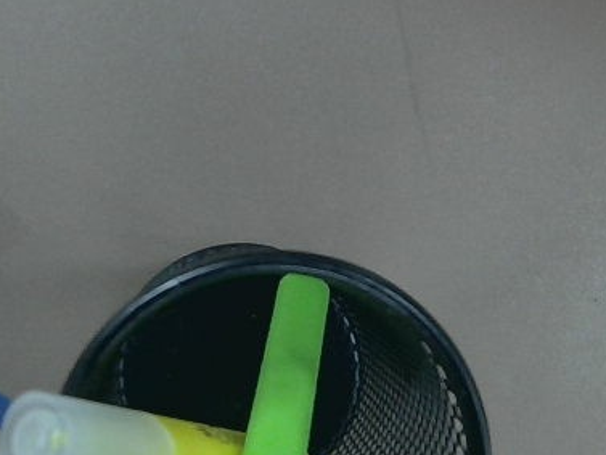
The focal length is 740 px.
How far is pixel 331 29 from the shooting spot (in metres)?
0.242

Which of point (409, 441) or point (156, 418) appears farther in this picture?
point (409, 441)

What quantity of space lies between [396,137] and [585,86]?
0.067m

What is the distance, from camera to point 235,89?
238 millimetres

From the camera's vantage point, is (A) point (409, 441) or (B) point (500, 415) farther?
(B) point (500, 415)

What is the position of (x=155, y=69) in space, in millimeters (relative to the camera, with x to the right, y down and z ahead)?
(-47, -50, 234)

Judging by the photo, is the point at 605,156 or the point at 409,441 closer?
the point at 409,441

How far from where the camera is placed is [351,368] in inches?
9.43

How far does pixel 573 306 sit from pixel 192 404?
0.132 metres

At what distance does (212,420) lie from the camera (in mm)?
229

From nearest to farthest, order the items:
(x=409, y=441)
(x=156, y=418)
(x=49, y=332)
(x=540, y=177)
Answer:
(x=156, y=418) → (x=409, y=441) → (x=49, y=332) → (x=540, y=177)

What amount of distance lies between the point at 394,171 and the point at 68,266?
0.110 metres

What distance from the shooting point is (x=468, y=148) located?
0.250 meters

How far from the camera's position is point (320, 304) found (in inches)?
7.24

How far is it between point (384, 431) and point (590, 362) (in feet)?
0.299

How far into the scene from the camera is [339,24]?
0.795ft

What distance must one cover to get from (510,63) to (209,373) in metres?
0.141

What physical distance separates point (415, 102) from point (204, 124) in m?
0.069

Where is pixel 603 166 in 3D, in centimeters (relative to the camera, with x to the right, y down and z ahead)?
(10.1, -2.0, 25.7)

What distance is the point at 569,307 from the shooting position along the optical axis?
256 mm

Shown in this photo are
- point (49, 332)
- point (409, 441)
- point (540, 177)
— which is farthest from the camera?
point (540, 177)

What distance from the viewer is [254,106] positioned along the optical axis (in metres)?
0.239

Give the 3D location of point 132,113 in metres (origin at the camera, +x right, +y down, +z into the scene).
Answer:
(-0.054, -0.036, 0.233)
